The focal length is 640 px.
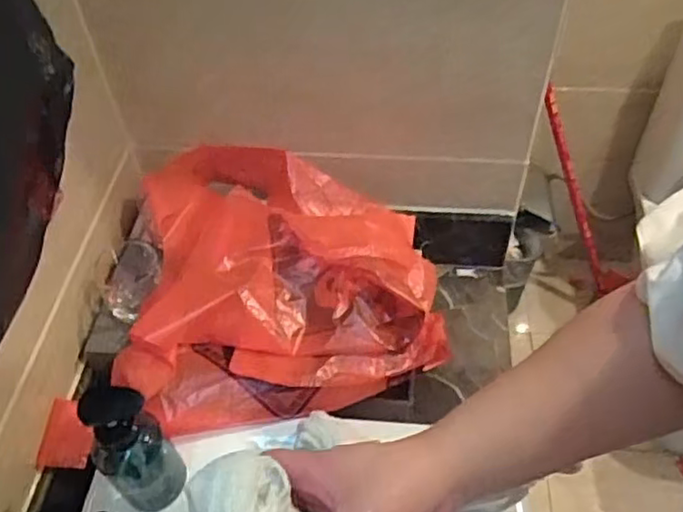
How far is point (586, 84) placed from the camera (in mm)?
1340

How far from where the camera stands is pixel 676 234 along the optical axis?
1.236m

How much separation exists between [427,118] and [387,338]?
0.288 metres

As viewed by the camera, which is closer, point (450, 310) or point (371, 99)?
point (371, 99)

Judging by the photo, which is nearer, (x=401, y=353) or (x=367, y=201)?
(x=401, y=353)

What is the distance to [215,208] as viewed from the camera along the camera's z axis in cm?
75.7

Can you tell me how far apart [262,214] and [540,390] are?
0.435 metres

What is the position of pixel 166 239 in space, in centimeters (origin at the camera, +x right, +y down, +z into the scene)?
(-20.3, -2.0, 74.8)

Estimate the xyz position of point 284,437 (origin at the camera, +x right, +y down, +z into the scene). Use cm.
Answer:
(-6.2, 19.8, 70.4)

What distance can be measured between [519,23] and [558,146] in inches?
33.76

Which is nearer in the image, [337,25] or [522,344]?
[337,25]

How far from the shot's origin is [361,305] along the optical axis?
0.706 m

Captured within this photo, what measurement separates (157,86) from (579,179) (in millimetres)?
1116

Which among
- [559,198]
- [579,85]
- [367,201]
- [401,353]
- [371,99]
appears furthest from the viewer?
[559,198]

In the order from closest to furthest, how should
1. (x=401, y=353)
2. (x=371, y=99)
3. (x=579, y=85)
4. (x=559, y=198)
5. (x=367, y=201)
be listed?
(x=401, y=353)
(x=371, y=99)
(x=367, y=201)
(x=579, y=85)
(x=559, y=198)

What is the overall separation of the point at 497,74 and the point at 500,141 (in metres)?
0.097

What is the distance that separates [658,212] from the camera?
125.6 centimetres

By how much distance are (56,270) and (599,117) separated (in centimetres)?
118.9

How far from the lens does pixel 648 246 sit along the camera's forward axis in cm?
124.4

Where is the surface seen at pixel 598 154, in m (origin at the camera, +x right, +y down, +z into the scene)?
(0.613, -0.241, 1.526)

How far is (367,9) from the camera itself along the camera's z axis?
2.279 ft

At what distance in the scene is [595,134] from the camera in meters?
1.473

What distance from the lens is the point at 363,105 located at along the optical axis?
0.798 metres
